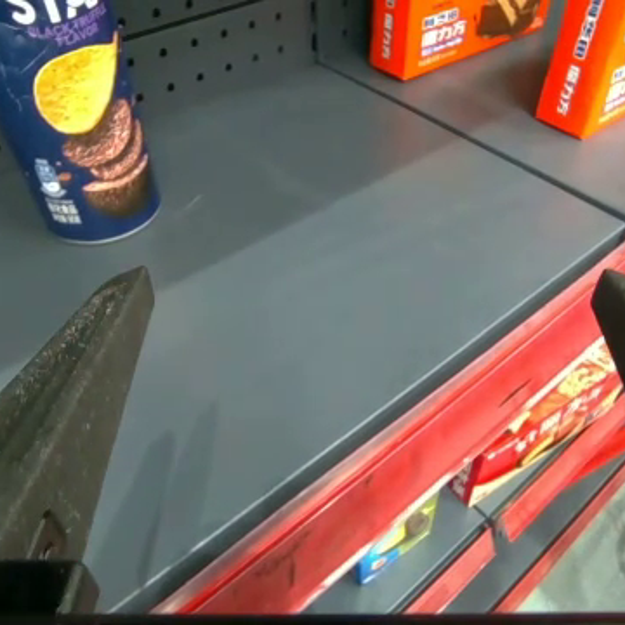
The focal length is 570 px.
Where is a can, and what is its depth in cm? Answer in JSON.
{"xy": [40, 44], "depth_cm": 24.4}
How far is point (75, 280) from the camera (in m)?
0.296
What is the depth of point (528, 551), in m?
0.952
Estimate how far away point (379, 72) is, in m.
0.463
